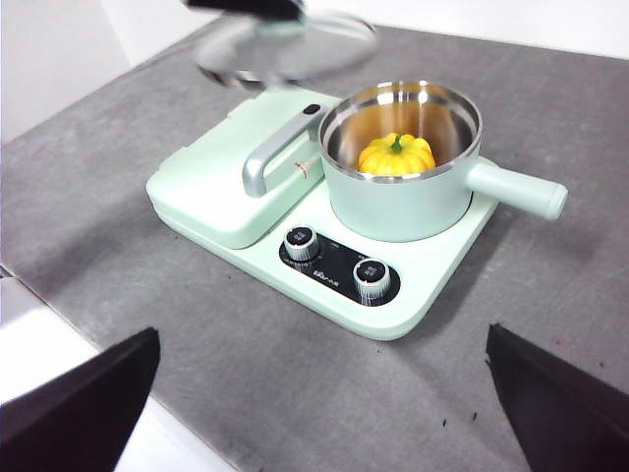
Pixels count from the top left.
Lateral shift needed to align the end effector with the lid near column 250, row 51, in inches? Left: 2.7in
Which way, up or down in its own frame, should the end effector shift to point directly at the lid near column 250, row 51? Up
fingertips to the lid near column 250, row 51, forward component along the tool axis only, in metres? 0.356m
